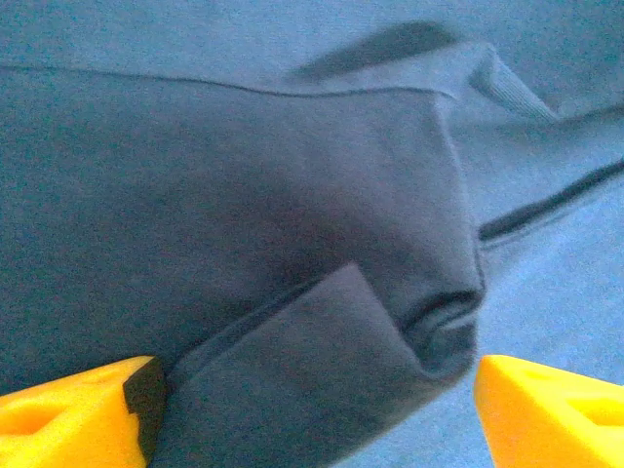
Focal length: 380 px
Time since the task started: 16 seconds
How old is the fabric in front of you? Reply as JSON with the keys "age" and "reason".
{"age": null, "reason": "The photo can't show how old the fabric is."}
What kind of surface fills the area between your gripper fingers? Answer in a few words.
Folded, wrinkled cloth
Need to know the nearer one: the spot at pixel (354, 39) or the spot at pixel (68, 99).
The spot at pixel (68, 99)
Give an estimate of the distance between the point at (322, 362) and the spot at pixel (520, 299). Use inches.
Approx. 4 inches
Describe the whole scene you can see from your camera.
I see a close-up of dark blue-grey cloth with folds, creases and edges, lying over a lighter blue surface that also looks like fabric. Two yellow-orange gripper fingers show at the bottom left and bottom right corners.
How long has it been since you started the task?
It has been 16 seconds since I started the task.
